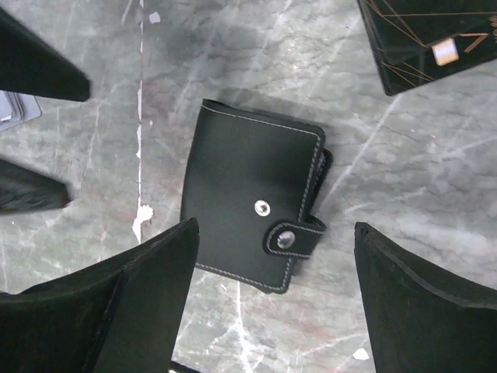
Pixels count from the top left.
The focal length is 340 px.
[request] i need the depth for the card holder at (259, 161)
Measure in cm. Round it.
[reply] roughly 18 centimetres
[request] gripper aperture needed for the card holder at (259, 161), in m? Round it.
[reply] roughly 0.08 metres
